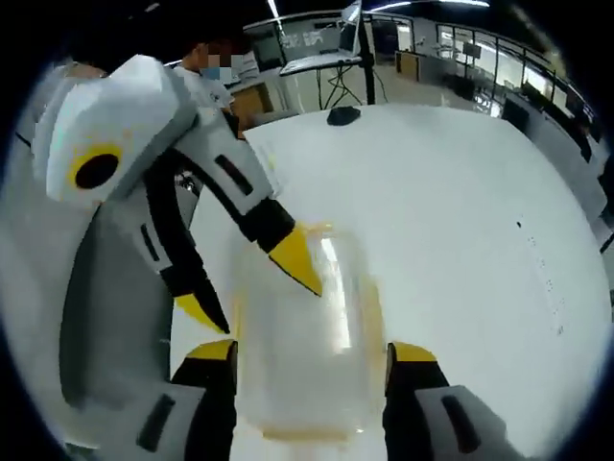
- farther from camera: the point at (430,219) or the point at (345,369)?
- The point at (430,219).
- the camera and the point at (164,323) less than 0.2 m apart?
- No.
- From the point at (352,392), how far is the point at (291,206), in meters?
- Roughly 0.261 m.
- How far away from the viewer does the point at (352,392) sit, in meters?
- Roughly 0.160 m.
